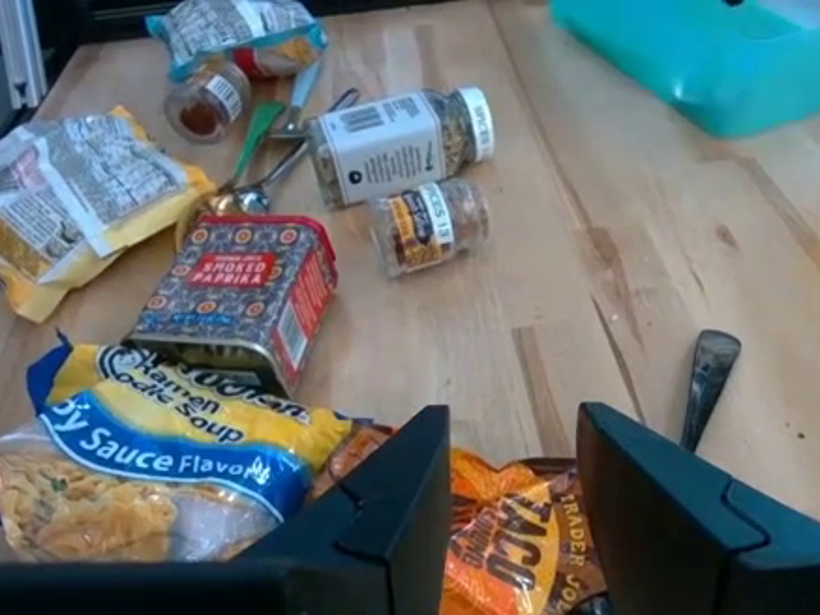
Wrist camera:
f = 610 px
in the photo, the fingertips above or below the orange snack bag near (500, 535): above
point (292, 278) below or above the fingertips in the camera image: above
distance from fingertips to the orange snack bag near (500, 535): 0.12m
